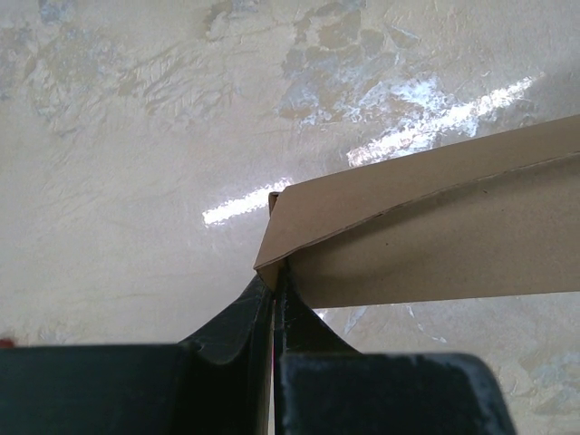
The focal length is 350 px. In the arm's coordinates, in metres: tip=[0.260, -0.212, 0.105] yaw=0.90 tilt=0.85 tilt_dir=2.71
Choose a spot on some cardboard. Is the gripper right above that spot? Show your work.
Cardboard: at (474, 217)
Going straight down, the gripper lands at: (316, 253)
Offset right in the picture ≈ 0.073 m
Offset up in the picture ≈ 0.026 m
Picture right, in the arm's axes = (cos(yaw), sin(yaw)) = (cos(0.90), sin(0.90)) = (0.622, 0.783)
Picture up, in the arm's axes = (-sin(yaw), cos(yaw)) = (-0.783, 0.622)
Move = offset right × picture right + offset up × picture up = 0.073 × (0.622, 0.783) + 0.026 × (-0.783, 0.622) = (0.025, 0.073) m
Goal = tip + move = (0.260, -0.212) + (0.025, 0.073) = (0.285, -0.139) m
Length of the move = √(0.025² + 0.073²) = 0.077 m
Lined up (within 0.02 m)? 0.077 ≥ 0.02, so no
